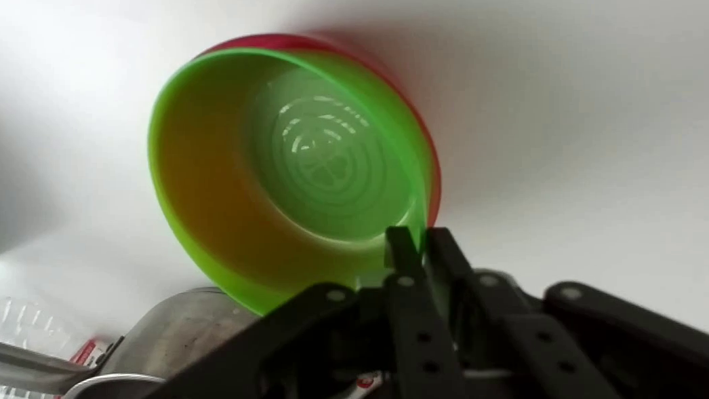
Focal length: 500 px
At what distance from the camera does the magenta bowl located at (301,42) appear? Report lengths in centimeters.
approx. 17.6cm

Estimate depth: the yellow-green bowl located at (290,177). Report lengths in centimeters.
approx. 24.0cm

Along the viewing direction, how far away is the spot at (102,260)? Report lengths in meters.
approx. 0.312m

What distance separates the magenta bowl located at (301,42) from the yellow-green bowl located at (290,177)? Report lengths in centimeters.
approx. 7.9cm

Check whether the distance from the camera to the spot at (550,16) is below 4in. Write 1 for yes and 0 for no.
0

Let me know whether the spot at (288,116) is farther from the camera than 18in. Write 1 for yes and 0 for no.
0

